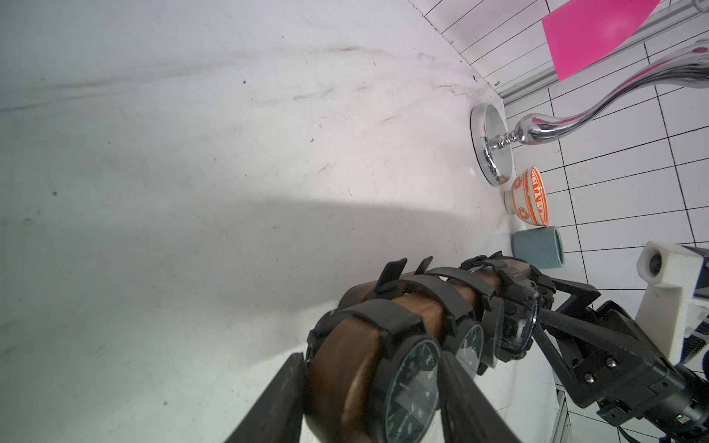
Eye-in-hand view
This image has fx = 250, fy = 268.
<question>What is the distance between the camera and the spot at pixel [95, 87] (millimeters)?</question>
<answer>~106 millimeters</answer>
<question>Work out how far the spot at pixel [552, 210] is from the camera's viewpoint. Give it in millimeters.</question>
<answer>~630 millimeters</answer>
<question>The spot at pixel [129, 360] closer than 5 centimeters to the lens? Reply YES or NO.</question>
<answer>NO</answer>
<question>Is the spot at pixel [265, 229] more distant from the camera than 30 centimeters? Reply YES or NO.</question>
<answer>NO</answer>
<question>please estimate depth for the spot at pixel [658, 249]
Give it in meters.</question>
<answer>~0.225 meters</answer>
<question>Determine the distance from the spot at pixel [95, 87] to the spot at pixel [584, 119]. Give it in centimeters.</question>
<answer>~54.8 centimeters</answer>
